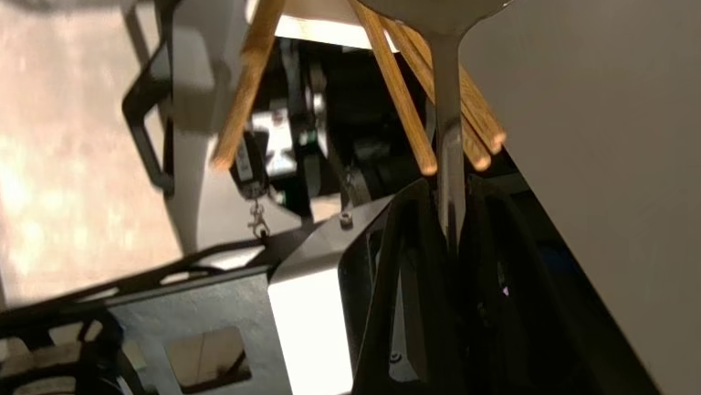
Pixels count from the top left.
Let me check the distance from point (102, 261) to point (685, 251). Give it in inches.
It's about 44.5 in.
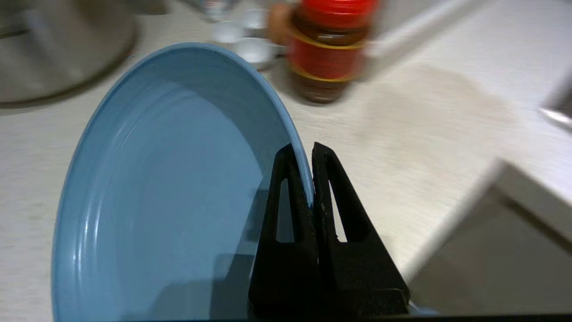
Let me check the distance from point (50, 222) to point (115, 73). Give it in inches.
It's about 8.0 in.
